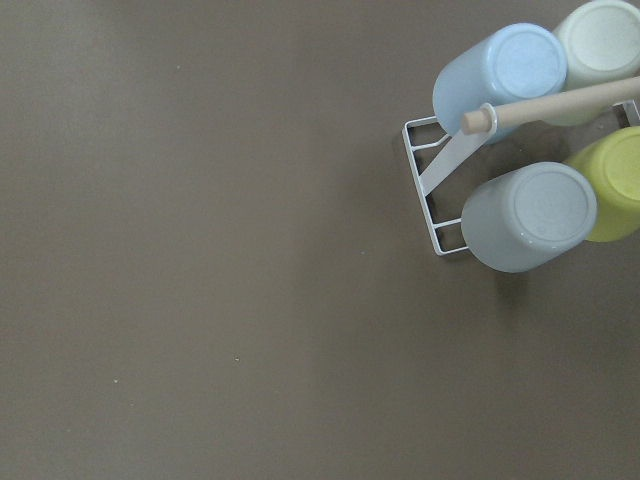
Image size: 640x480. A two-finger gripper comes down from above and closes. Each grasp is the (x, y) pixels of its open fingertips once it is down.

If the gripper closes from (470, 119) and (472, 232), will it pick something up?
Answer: No

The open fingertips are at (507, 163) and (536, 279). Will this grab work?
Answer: Yes

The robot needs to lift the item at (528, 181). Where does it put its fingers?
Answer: [[491, 164], [549, 278]]

